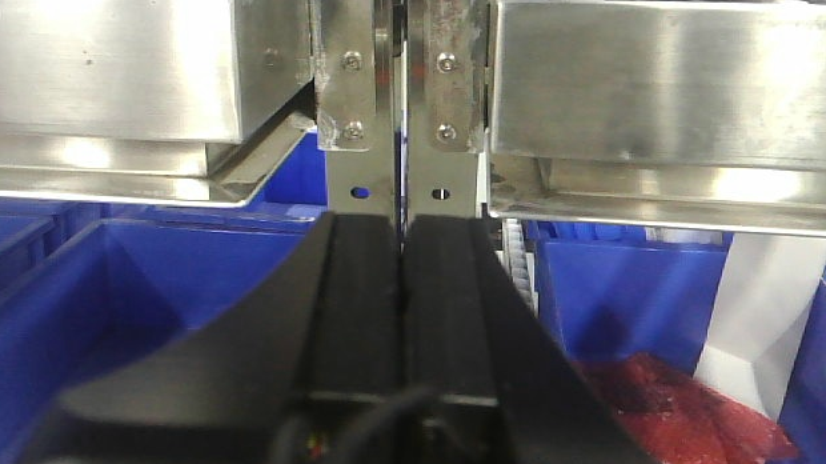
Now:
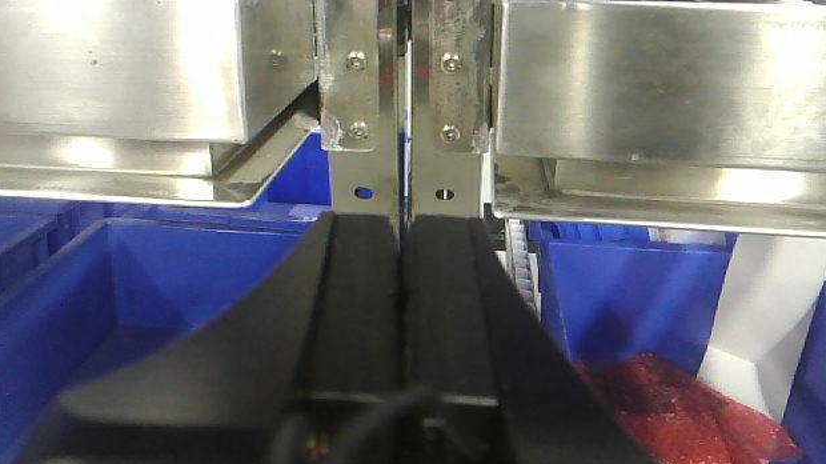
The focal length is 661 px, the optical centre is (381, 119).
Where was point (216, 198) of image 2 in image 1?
[211, 198]
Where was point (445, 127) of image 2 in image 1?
[441, 127]
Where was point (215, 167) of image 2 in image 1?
[210, 167]
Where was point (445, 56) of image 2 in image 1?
[441, 56]
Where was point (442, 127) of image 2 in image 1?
[439, 127]
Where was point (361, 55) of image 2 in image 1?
[357, 55]
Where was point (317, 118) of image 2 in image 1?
[313, 117]
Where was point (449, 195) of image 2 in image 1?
[445, 195]
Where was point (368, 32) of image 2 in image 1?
[364, 32]
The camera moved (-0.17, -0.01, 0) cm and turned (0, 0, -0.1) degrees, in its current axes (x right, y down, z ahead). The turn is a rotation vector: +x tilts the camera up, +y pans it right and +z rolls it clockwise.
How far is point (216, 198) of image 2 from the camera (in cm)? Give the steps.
Same point in image 1: (211, 198)
Lens distortion: small
Corrected for the turn = (211, 198) rotated by (0, 0, 0.1) degrees = (211, 198)
Disparity in x = 211 − 216 = -5 px, too small to triangulate
Depth ≈ 31.5 cm
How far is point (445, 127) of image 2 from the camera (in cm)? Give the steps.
Same point in image 1: (441, 127)
Lens distortion: small
Corrected for the turn = (441, 127) rotated by (0, 0, 0.1) degrees = (441, 127)
Disparity in x = 441 − 445 = -4 px, too small to triangulate
Depth ≈ 37.6 cm
